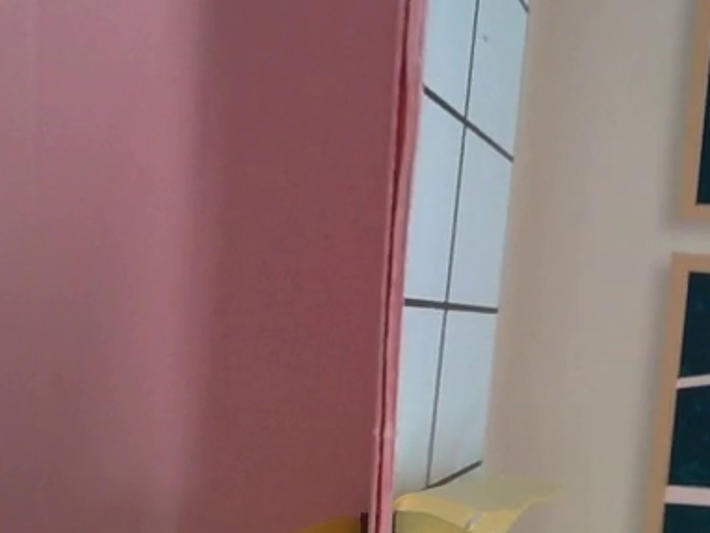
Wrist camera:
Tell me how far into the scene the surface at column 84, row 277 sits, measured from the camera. 15.6 centimetres
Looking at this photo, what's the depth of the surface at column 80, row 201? 15.5 centimetres
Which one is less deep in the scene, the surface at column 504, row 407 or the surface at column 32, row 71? The surface at column 32, row 71
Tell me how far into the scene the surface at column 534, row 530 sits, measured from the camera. 49.6 centimetres
